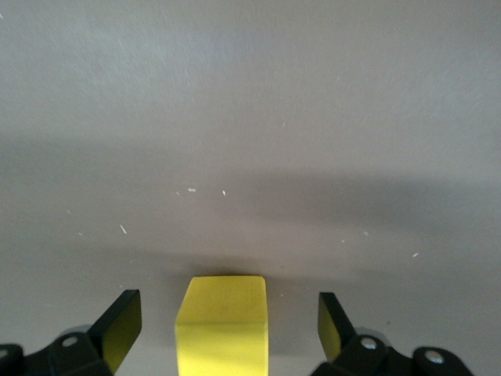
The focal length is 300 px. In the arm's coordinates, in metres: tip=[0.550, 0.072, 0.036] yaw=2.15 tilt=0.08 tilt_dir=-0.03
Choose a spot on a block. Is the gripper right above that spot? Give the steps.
Block: pixel (221, 321)
Going straight down, the gripper lands at: (238, 266)
Offset right in the picture ≈ -0.006 m
Offset up in the picture ≈ -0.011 m
Picture right, in the arm's axes = (cos(yaw), sin(yaw)) = (cos(2.15), sin(2.15)) = (-0.547, 0.837)
Picture up, in the arm's axes = (-sin(yaw), cos(yaw)) = (-0.837, -0.547)
Move = offset right × picture right + offset up × picture up = -0.006 × (-0.547, 0.837) + (-0.011) × (-0.837, -0.547) = (0.012, 0.001) m
Target = tip + move = (0.550, 0.072) + (0.012, 0.001) = (0.562, 0.073) m
Distance to move = √(0.012² + 0.001²) = 0.012 m
Lined up (within 0.02 m)? 0.012 < 0.02, so yes
